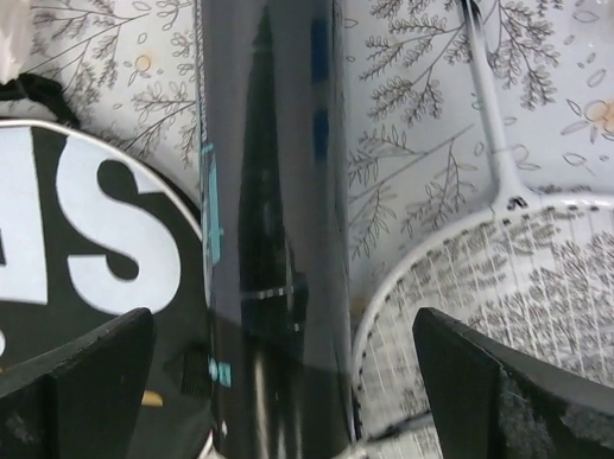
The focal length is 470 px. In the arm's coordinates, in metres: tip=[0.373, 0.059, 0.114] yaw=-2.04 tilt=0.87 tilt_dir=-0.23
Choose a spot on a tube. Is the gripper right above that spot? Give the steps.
Tube: at (270, 210)
Going straight down, the gripper lands at: (308, 307)
Gap right in the picture ≈ -0.013 m
Gap up in the picture ≈ 0.039 m
Picture right, in the arm's axes = (cos(yaw), sin(yaw)) = (cos(-2.04), sin(-2.04)) = (-0.452, -0.892)
Picture up, in the arm's axes = (-sin(yaw), cos(yaw)) = (0.892, -0.452)
Move = gap right × picture right + gap up × picture up = -0.013 × (-0.452, -0.892) + 0.039 × (0.892, -0.452) = (0.041, -0.006) m
New position = tip + move = (0.373, 0.059) + (0.041, -0.006) = (0.414, 0.053) m
Length of the move = √(0.041² + (-0.006)²) = 0.041 m
Lined up (within 0.02 m)? 0.041 ≥ 0.02, so no
